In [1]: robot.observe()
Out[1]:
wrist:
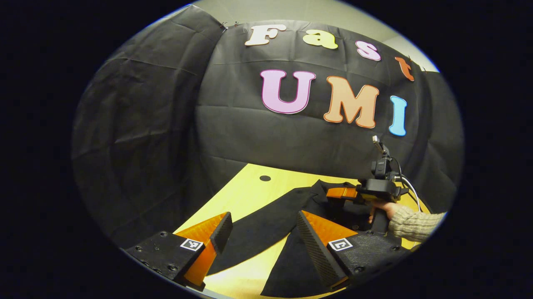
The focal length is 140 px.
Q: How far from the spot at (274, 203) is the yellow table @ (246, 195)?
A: about 0.105 m
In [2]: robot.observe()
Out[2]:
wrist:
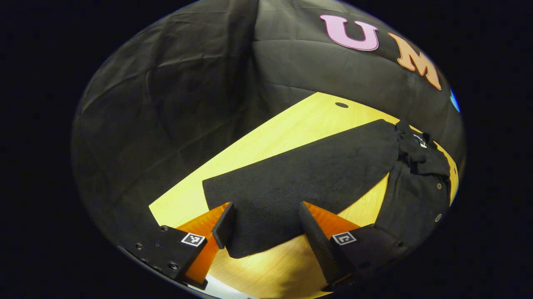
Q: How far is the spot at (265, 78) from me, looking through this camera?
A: about 0.675 m
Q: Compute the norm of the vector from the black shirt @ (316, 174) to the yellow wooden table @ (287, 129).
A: about 0.127 m
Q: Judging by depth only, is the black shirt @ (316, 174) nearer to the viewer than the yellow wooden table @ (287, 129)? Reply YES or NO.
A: YES
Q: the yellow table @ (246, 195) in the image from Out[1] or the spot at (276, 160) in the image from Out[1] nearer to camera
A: the yellow table @ (246, 195) in the image from Out[1]
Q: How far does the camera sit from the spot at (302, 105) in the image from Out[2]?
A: about 0.369 m
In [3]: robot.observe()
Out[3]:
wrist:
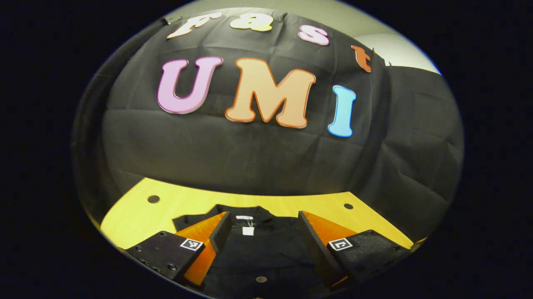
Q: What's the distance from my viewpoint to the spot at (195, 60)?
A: about 0.380 m
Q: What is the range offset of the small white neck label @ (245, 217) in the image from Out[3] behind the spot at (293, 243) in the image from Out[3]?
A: about 0.101 m
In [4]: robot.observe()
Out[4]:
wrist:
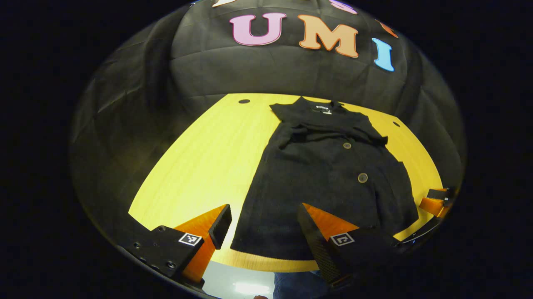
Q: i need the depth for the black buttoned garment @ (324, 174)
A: about 0.223 m
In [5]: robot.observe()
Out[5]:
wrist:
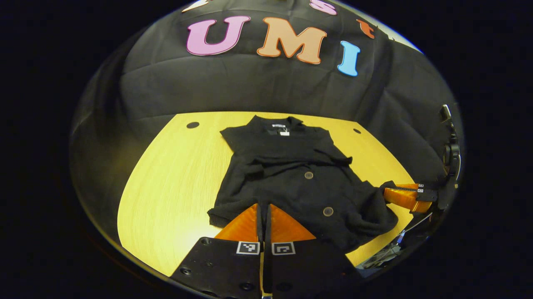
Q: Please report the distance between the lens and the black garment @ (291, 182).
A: about 0.263 m
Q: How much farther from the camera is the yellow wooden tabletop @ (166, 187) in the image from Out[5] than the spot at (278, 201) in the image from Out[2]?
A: 0.075 m
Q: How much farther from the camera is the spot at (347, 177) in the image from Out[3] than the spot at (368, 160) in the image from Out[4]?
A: 0.430 m
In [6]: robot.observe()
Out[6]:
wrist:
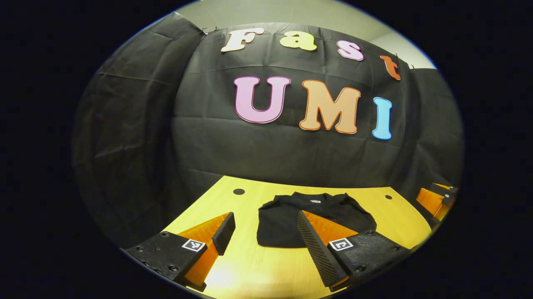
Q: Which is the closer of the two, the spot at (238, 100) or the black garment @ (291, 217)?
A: the black garment @ (291, 217)
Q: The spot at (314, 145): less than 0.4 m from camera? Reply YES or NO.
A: NO
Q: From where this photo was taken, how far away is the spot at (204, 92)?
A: about 0.664 m
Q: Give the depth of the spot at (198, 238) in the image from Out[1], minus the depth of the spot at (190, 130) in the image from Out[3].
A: -0.383 m
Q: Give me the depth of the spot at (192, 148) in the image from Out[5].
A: about 0.321 m
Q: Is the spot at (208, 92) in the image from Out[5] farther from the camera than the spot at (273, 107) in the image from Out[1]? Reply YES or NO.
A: NO
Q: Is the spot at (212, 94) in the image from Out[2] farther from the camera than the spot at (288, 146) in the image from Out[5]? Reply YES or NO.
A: YES
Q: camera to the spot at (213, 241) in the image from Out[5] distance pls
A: about 0.061 m
